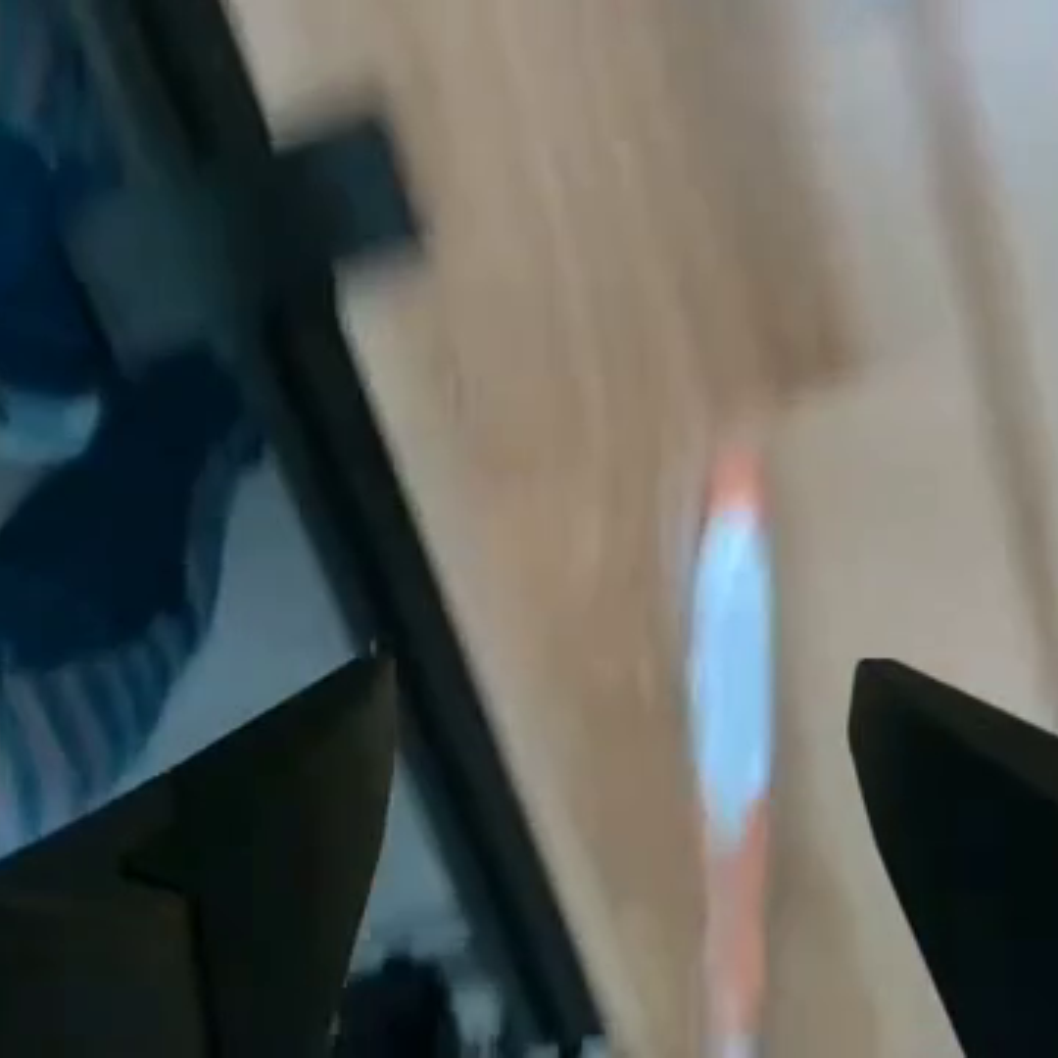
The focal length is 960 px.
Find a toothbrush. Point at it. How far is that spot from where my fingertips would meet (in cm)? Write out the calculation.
Where the fingertips would meet: at (629, 695), depth ~ 10.9 cm
Toothbrush: at (727, 650), depth ~ 17.3 cm
Forward = object depth - fingertip depth = 17.3 - 10.9 = 6.4 cm
Right of the fingertips ~ 2.4 cm
Down from the fingertips ~ 0.3 cm
Straight-line distance = sqrt(forward**2 + right**2 + down**2) = sqrt(6.4**2 + 2.4**2 + 0.3**2) = 6.8 cm
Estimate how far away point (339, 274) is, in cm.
15.7
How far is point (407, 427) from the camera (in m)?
0.17
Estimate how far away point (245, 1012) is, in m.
0.07
